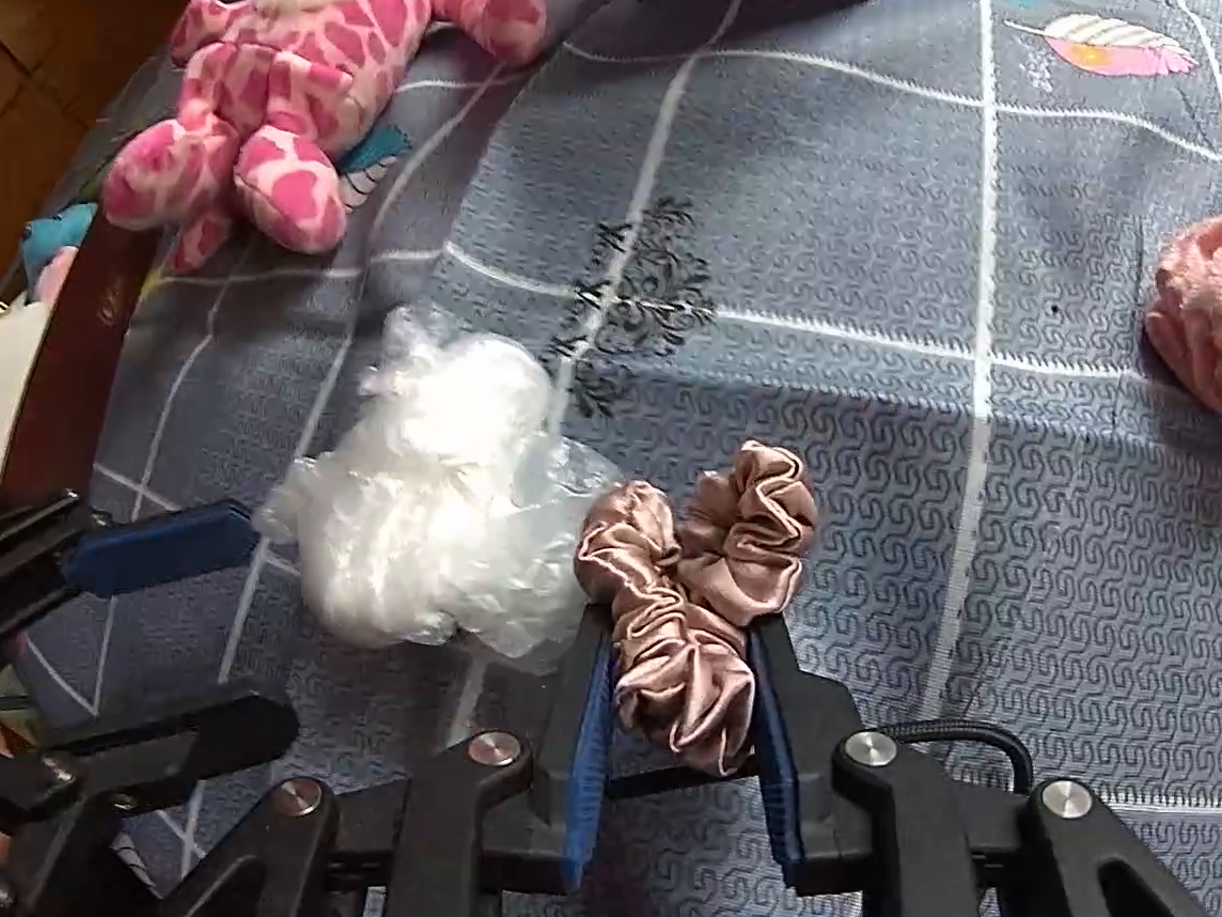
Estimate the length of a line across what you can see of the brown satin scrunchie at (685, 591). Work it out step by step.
Real size ≈ 3.3 cm
Edges: (576, 556), (760, 615)
Apparent size = sqrt((760 - 576)^2 + (615 - 556)^2) = 193 px
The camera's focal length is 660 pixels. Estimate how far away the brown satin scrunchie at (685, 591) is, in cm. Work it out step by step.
Depth = focal length * real size / apparent size = 660 * 3.3 / 193 = 11.3 cm
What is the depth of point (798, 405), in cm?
15.5
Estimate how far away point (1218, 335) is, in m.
0.112
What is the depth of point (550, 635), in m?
0.118
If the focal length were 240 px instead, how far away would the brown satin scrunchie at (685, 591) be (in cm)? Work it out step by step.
Depth = focal length * real size / apparent size = 240 * 3.3 / 193 = 4.1 cm
